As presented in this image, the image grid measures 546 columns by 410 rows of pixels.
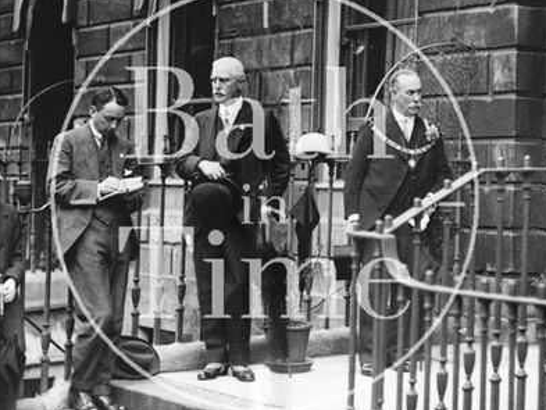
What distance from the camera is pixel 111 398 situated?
25.0 feet

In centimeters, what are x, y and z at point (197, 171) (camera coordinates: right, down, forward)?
(-48, -21, 754)

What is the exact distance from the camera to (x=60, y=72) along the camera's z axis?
1664 cm

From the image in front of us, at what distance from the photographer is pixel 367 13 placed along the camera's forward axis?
11200mm

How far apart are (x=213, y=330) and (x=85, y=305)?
0.86 meters

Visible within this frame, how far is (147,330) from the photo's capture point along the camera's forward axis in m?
12.7

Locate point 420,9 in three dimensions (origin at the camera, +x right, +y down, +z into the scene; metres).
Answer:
(1.27, -1.69, 10.16)

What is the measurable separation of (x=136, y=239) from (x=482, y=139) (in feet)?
10.7

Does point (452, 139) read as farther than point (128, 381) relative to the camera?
Yes

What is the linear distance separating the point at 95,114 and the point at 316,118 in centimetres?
439

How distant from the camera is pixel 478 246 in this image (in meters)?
9.44

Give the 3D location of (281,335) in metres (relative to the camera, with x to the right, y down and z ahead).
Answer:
(0.06, 0.88, 7.89)

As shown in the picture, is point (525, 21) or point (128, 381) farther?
point (525, 21)

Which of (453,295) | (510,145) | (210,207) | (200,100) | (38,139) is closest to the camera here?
(453,295)

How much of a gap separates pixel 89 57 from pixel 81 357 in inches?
339

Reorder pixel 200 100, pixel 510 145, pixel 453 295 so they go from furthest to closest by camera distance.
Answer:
1. pixel 200 100
2. pixel 510 145
3. pixel 453 295

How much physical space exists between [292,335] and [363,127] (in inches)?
58.4

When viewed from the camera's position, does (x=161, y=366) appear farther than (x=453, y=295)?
Yes

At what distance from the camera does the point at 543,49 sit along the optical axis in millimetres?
9391

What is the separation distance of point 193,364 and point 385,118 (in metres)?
2.17

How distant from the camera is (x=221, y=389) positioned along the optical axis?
7290 millimetres

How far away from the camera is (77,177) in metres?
7.50

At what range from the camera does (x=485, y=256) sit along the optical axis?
9.46 metres
